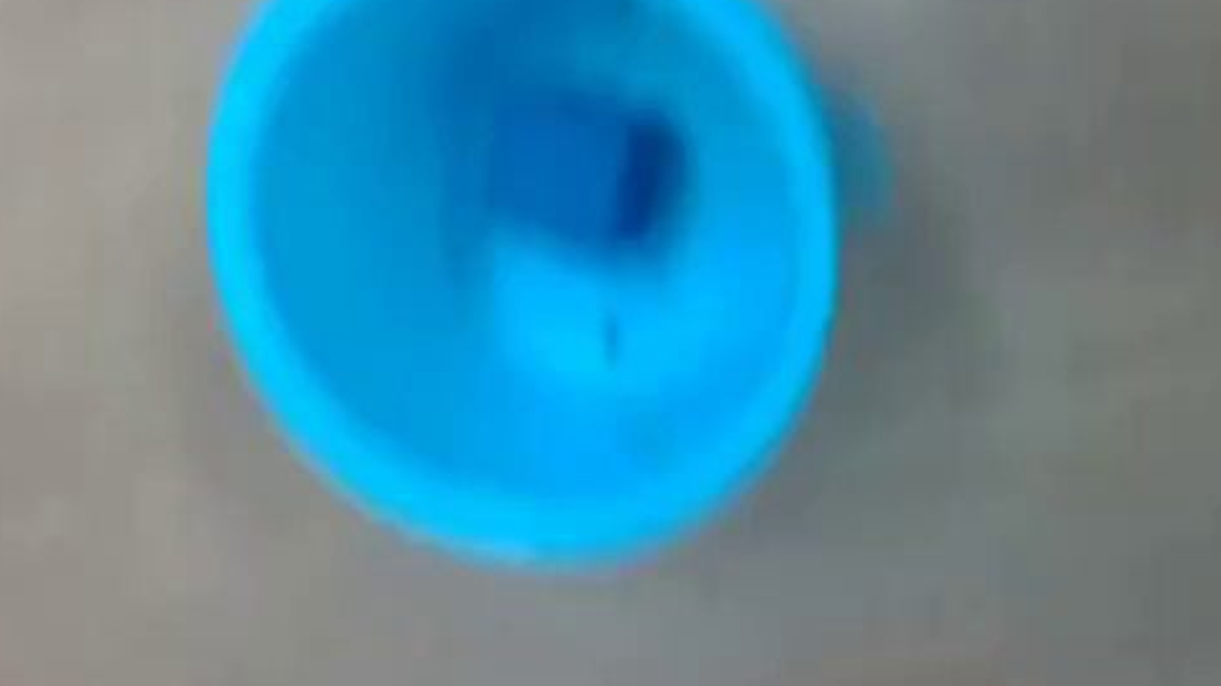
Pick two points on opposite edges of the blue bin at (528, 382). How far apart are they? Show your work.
Physical size: about 9.9 cm
Edges: (208, 218), (835, 218)
Apparent size = 835 - 208 = 627 px
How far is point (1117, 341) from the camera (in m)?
0.307
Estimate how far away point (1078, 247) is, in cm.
30.3
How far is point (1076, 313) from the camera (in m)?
0.306
